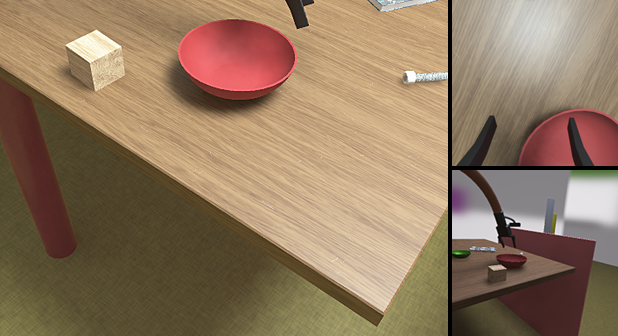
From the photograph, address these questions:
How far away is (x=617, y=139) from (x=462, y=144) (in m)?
0.241

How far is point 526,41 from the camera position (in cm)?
19.1

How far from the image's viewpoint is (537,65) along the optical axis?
0.196 m

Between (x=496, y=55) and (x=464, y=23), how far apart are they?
61 mm

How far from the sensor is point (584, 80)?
0.670 ft

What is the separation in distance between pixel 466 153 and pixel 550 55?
15.7cm

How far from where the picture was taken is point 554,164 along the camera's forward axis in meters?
0.215

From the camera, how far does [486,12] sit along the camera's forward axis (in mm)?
182

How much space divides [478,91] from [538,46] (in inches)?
4.49

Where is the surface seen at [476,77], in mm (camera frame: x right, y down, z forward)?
(-87, -8, 193)

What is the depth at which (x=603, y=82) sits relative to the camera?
207mm

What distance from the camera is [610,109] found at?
8.44 inches

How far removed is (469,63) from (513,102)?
0.283 ft

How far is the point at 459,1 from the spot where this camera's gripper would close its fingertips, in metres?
0.189

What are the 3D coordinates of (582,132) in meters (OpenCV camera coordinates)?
(0.081, 0.085, 0.212)

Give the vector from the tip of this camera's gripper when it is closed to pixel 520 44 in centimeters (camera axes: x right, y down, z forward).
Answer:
(-1.8, -9.6, 6.7)

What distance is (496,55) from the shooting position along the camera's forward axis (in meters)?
0.191

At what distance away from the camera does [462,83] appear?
19.3cm

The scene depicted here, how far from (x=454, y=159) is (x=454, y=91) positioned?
0.362ft

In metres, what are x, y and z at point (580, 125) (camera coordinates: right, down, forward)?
(0.077, 0.072, 0.209)
